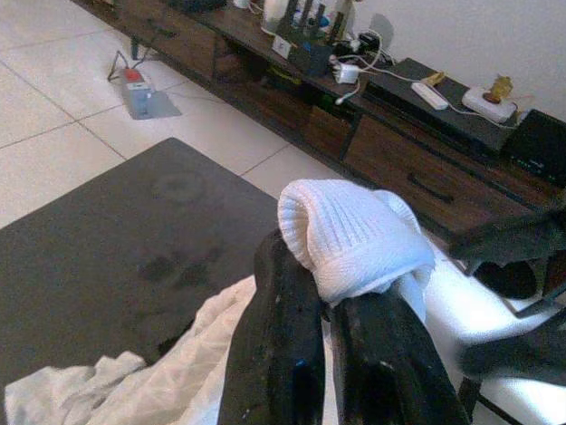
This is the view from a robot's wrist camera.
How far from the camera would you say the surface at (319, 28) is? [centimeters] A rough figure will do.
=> about 115 centimeters
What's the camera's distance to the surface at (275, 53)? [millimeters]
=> about 1156 millimeters
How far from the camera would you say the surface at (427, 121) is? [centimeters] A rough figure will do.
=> about 103 centimeters
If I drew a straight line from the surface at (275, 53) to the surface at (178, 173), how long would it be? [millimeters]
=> about 655 millimeters
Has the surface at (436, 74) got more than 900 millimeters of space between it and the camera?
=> yes
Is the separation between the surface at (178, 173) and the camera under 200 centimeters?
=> yes
